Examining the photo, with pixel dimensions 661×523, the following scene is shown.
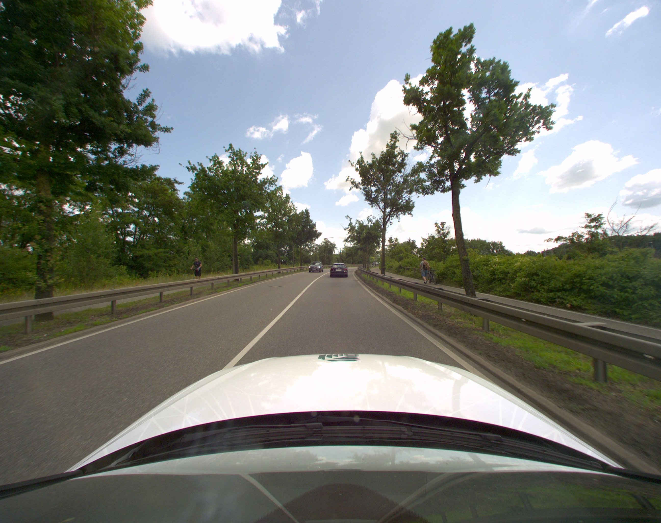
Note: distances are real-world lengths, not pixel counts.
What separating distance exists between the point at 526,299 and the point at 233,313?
969cm

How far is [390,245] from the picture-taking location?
50.0 meters

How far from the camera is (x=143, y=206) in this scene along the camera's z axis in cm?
2415

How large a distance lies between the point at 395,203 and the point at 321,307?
1070 cm

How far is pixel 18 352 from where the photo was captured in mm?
4295

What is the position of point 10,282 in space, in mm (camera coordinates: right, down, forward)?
(-17169, 1147, 13097)

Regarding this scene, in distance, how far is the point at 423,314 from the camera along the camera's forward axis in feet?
21.3

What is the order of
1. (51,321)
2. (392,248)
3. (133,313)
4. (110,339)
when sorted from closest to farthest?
(110,339) → (51,321) → (133,313) → (392,248)

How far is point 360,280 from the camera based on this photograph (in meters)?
20.5

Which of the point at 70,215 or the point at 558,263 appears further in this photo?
the point at 70,215

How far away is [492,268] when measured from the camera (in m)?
10.5

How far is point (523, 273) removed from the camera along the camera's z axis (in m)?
8.86

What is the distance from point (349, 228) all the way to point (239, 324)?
34.2 metres

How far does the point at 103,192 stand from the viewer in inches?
282

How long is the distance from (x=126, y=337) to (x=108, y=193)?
474cm

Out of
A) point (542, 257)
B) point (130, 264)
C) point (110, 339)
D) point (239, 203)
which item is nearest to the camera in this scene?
point (110, 339)

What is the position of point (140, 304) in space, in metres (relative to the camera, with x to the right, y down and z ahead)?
(-7.21, 1.62, 9.18)

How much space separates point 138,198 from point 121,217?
20466 mm

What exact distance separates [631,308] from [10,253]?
22196mm

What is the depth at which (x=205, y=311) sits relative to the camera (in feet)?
25.8

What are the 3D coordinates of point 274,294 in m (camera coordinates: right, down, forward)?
(-2.94, 1.65, 12.00)

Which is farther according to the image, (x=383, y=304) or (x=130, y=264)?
(x=130, y=264)

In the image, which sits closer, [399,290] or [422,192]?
[422,192]
